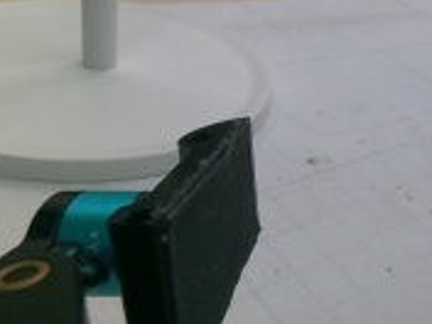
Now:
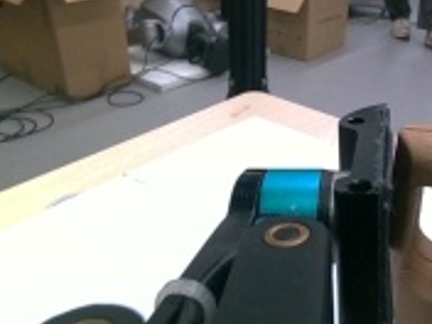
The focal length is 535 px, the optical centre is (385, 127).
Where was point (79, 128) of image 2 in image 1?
hidden
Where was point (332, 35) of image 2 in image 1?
out of view
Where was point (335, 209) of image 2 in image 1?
on the gripper
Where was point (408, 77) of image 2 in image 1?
out of view
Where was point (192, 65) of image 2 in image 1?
out of view
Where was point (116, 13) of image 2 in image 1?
out of view
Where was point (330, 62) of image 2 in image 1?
out of view
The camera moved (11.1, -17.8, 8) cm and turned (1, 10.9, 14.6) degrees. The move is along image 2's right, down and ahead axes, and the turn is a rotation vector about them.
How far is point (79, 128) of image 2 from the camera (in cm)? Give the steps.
Same point in image 1: hidden, so can't triangulate
Estimated depth ≈ 188.6 cm
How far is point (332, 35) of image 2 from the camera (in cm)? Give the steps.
Same point in image 1: out of view, so can't triangulate
Estimated depth ≈ 284.8 cm
